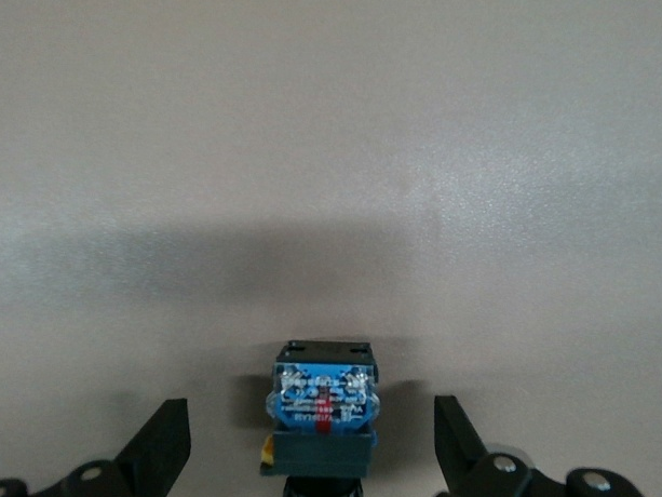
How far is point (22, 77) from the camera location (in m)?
0.166

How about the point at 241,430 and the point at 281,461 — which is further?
the point at 241,430

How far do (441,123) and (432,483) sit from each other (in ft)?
0.468

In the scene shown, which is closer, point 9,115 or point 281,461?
point 281,461

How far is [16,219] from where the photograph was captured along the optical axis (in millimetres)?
169

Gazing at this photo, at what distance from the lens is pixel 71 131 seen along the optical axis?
166mm

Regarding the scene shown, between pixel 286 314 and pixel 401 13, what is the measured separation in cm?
12.4

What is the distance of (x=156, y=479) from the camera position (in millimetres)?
123

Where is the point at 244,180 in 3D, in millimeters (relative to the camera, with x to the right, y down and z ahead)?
(-34, -26, 164)

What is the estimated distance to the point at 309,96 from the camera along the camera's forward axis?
16.1 centimetres

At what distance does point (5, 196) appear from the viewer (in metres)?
0.169

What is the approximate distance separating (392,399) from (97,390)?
120mm

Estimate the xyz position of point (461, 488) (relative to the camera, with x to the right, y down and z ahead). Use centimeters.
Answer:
(2.9, 5.4, 9.2)

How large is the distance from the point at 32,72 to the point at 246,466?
0.585 feet

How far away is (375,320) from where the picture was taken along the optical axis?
0.164 m

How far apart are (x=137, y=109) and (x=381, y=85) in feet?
0.314

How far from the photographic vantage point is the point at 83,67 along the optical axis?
6.50 inches

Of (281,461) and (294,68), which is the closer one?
(281,461)

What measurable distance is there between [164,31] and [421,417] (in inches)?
7.16

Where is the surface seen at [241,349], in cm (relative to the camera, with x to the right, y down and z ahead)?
(-3.6, 4.0, 16.7)

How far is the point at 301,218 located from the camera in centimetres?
16.3
